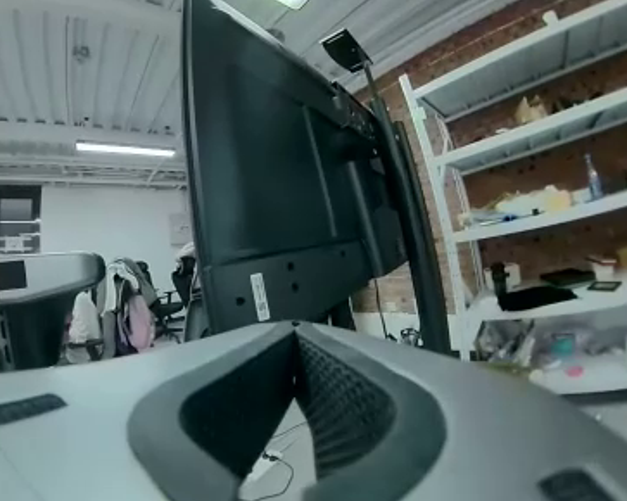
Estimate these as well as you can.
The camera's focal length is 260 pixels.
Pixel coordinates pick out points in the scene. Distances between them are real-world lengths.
Query: How far apart, point to point, are point 57,232 and point 107,116? Answer in a sentence.
Result: Taking depth into account, point 57,232 and point 107,116 are 7.9 feet apart.
Query: How far apart, point to point, are point 505,349 and point 145,57? Answer in a sentence.
Result: Taking depth into account, point 505,349 and point 145,57 are 10.9 feet apart.
Query: How far apart, point to point, are point 173,107 and point 439,30? Answer in a sentence.
Result: Taking depth into account, point 173,107 and point 439,30 are 9.3 feet apart.
Query: At what distance from the camera does point 439,30 appear? Tell me briefly.
Result: The distance from the camera to point 439,30 is 5.0 feet.
Query: Who is nearer to the camera, point 505,349 or point 145,57? Answer in a sentence.
Result: Point 505,349 and point 145,57 differ in depth, and the closer of them is point 505,349.
Query: Find which of point 87,208 and point 107,116 lies farther from the camera. Tell me briefly.
Result: For point 87,208 versus point 107,116, the deeper object is point 87,208.
Query: Distance of point 57,232 from the lens? Tell me briefly.
Result: The distance between the lens and point 57,232 is 10.4 feet.
